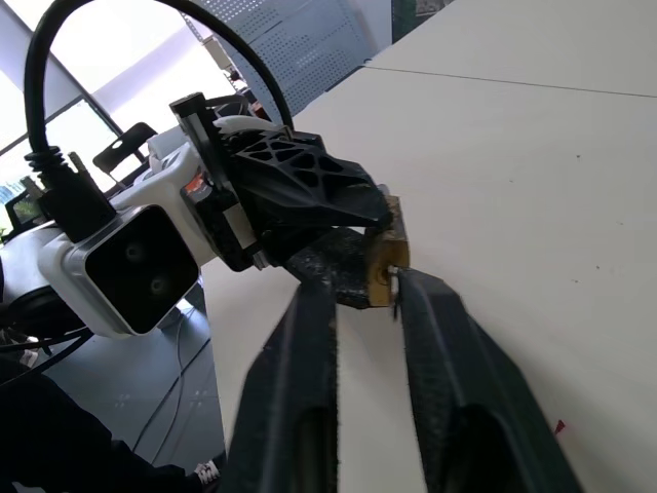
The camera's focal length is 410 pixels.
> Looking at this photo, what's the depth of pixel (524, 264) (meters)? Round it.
~0.24 metres
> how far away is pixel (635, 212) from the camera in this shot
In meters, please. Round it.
~0.22 metres
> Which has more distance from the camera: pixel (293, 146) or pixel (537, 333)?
pixel (537, 333)
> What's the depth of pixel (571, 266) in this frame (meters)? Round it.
~0.22 metres
